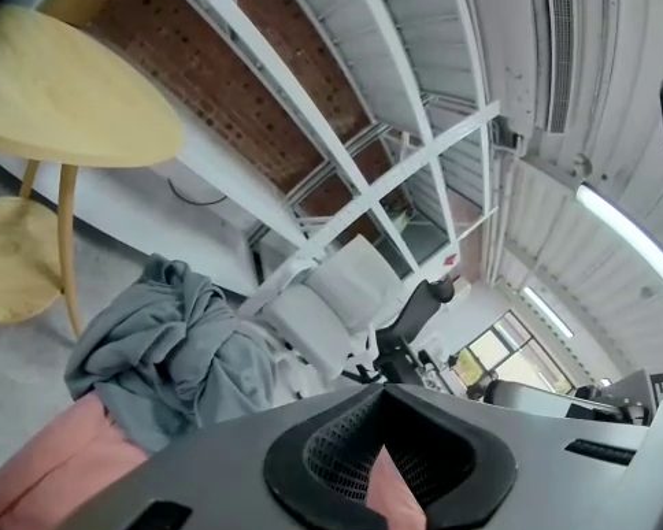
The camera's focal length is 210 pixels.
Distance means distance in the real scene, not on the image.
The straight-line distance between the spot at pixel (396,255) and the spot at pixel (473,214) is 1.51 metres.
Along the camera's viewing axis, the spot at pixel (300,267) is 1.01 metres out.
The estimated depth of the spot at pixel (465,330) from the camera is 3.90 metres.
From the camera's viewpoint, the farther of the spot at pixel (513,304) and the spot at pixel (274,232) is the spot at pixel (513,304).
